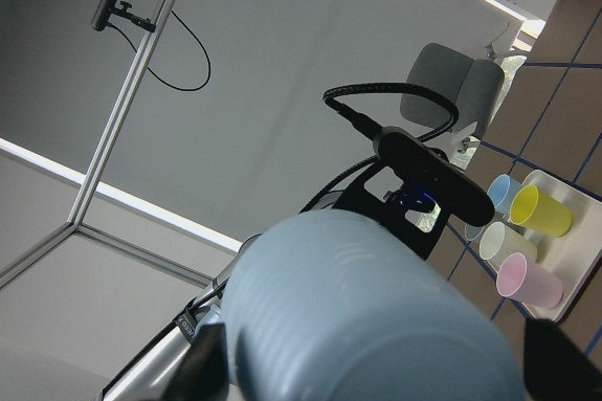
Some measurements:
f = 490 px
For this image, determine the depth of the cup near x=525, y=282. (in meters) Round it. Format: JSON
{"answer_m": 0.77}
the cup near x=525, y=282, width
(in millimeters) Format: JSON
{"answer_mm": 62}
